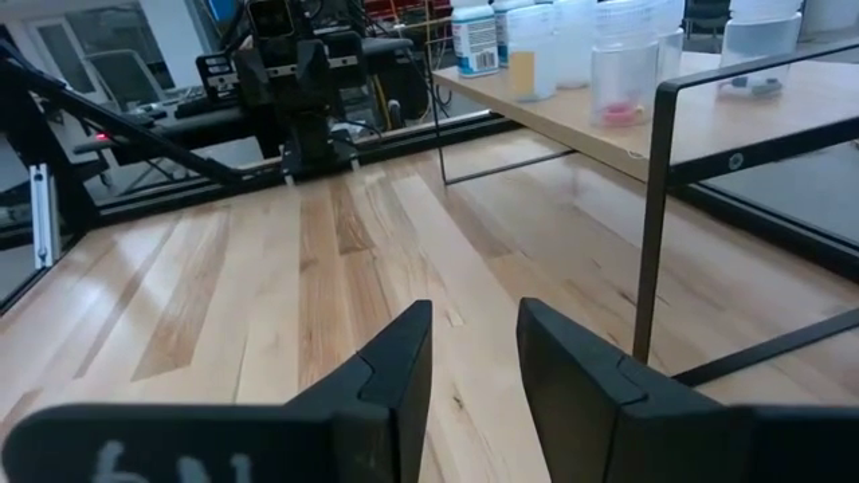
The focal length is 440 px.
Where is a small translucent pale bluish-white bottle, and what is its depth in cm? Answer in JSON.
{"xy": [532, 75], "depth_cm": 32.3}
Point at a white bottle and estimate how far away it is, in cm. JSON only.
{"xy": [475, 35], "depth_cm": 43.5}
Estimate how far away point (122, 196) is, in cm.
68.9
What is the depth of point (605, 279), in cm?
36.9
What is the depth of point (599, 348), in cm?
7.7
